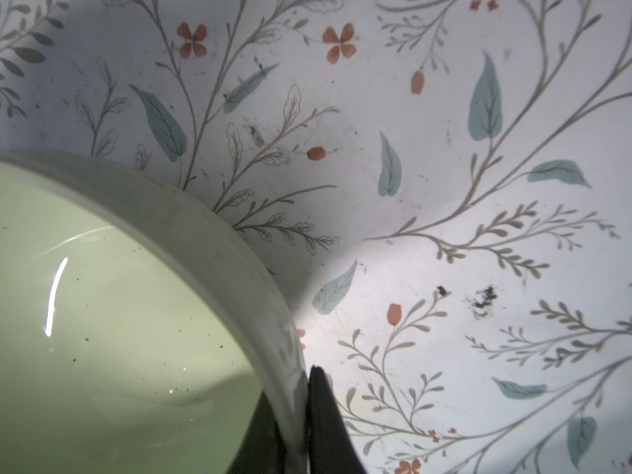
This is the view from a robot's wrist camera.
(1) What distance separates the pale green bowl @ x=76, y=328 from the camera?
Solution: Roughly 12.1 cm
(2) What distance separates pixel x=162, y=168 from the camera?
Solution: Roughly 12.1 cm
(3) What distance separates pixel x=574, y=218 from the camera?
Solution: Roughly 12.8 cm
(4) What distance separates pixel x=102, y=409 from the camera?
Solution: Roughly 12.6 cm
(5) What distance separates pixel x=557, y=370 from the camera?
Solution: Roughly 14.8 cm
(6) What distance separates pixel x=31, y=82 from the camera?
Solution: Roughly 11.0 cm
